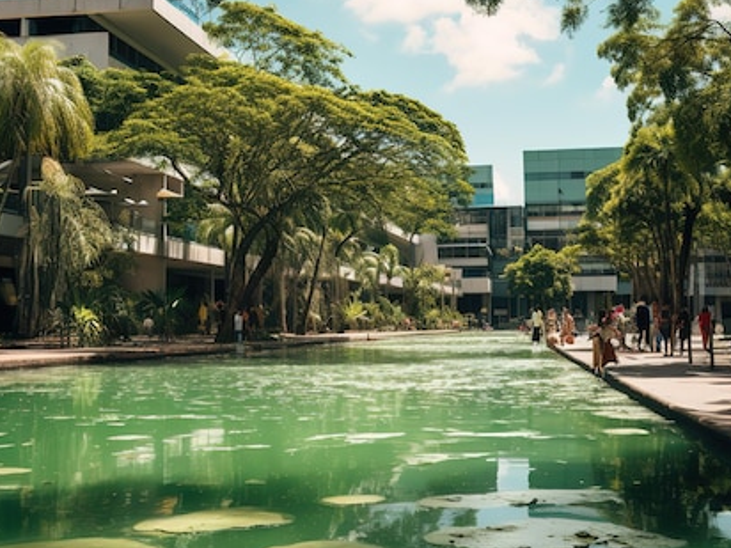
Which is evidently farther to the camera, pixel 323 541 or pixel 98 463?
pixel 98 463

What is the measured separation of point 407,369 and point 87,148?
13.9 meters

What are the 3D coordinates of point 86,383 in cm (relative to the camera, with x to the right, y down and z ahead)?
(-557, 219, 1850)

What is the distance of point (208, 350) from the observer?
32.3 metres

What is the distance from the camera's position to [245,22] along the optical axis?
3445 cm

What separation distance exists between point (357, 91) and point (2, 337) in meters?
16.0

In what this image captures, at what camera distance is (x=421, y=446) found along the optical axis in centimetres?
995

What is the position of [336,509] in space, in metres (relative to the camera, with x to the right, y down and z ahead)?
(-0.21, 1.69, 6.70)

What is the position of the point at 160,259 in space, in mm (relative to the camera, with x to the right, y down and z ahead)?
(-9870, -684, 44771)

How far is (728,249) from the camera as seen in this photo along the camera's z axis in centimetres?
5609

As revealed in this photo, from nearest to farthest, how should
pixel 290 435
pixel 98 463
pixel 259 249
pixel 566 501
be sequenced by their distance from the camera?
pixel 566 501 < pixel 98 463 < pixel 290 435 < pixel 259 249

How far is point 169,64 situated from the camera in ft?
176

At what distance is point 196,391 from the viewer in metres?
16.9

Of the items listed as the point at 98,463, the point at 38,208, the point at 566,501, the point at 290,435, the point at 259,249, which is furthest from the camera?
the point at 259,249

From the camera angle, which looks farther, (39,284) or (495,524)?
(39,284)

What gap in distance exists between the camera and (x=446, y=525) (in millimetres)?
6192

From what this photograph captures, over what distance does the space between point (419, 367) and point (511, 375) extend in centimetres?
360

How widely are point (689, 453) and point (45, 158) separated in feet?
86.2

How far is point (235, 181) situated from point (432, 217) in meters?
11.7

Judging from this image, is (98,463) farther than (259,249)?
No

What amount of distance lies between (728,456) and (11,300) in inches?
1359

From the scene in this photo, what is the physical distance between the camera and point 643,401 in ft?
48.7

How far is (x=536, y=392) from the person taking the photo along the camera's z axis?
55.2ft
